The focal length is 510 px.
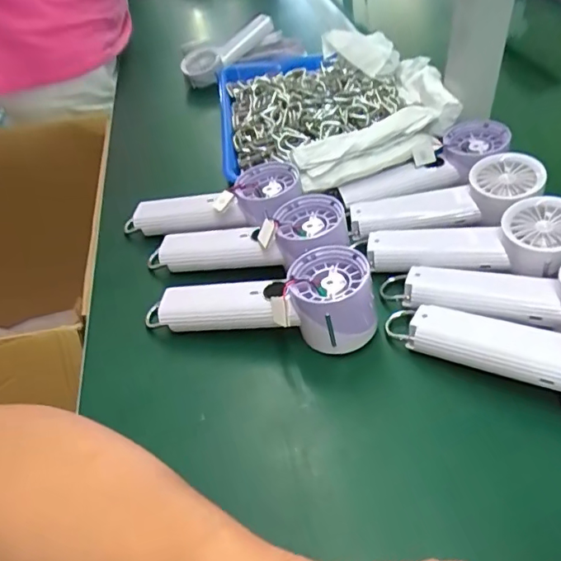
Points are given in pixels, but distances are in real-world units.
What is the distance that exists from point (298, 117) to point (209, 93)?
26.0 cm

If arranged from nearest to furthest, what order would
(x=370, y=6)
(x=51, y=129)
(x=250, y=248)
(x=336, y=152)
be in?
(x=250, y=248)
(x=336, y=152)
(x=51, y=129)
(x=370, y=6)

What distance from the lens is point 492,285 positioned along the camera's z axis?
41.2 centimetres

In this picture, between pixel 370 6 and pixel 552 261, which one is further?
pixel 370 6

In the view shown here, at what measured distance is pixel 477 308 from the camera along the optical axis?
400mm

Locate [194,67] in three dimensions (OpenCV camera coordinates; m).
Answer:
(-0.131, -0.325, 0.781)

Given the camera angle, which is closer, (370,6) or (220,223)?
(220,223)

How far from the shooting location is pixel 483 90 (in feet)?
1.731

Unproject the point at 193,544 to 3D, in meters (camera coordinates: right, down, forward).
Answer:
(-0.038, 0.115, 0.223)

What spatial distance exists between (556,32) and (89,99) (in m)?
0.975

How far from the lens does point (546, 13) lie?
106.9cm

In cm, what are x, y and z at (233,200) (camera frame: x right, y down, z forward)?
(-4.3, -7.5, 47.6)

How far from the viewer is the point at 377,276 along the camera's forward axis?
462 mm

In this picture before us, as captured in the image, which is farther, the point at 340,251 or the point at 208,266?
the point at 208,266

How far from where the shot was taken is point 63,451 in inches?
11.34

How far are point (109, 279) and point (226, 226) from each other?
0.129 m

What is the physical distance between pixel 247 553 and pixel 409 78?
58.3cm

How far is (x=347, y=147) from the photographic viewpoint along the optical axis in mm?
524

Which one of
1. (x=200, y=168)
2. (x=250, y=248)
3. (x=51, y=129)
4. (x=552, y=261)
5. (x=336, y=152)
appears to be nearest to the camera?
(x=552, y=261)

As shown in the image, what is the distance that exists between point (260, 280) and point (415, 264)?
136mm

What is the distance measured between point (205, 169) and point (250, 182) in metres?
0.670

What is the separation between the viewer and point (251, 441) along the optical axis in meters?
0.375

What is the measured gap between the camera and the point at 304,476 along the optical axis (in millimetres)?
348
